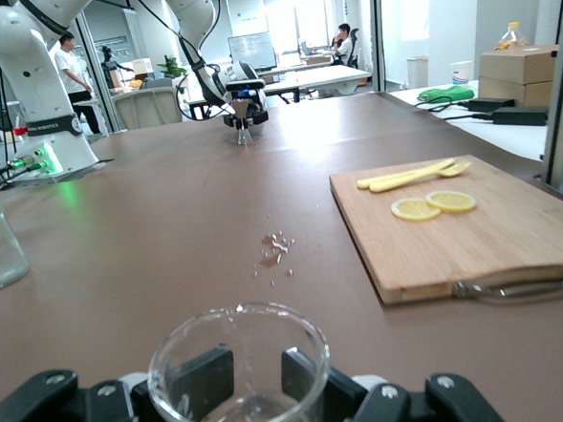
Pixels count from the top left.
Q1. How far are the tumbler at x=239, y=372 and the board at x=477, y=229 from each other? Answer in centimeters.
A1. 32.9 cm.

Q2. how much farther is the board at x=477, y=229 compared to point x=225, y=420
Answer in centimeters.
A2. 24.8 cm.

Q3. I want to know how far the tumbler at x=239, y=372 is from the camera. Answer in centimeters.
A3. 14.3 cm.

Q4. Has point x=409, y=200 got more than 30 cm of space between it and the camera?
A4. Yes.

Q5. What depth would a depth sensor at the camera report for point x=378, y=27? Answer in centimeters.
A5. 148.6 cm.

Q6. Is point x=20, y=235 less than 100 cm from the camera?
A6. Yes.

